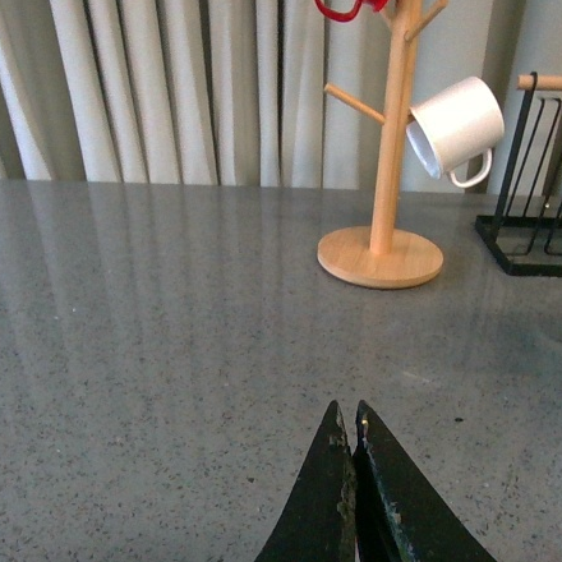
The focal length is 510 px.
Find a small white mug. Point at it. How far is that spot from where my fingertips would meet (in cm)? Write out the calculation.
Where the fingertips would meet: pixel (337, 409), depth ≈ 10.2 cm
Small white mug: pixel (457, 129), depth ≈ 44.0 cm
Forward = object depth − fingertip depth = 44.0 − 10.2 = 33.8 cm
Right of the fingertips ≈ 13.4 cm
Down from the fingertips ≈ -17.1 cm
Total distance = √(forward² + right² + down²) = √(33.8² + 13.4² + (-17.1)²) = 40.2 cm
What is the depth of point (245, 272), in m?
0.503
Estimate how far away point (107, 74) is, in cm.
64.8
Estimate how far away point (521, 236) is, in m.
0.594
